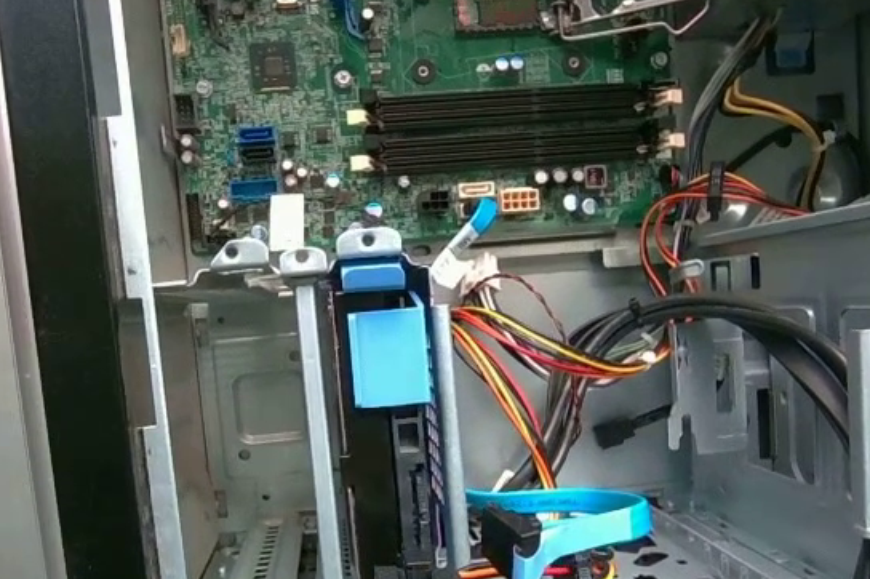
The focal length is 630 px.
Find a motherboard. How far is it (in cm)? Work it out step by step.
Location: (392, 91)
Edges: (174, 106), (671, 86)
Size in the image = sqrt((671 - 174)^2 + (106 - 86)^2) = 497 px
Actual size ≈ 23.3 cm
Depth = focal length * actual size / size in the image = 630 * 23.3 / 497 = 29.5 cm
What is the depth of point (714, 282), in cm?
29.7
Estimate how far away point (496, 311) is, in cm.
30.1
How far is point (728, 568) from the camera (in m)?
0.247
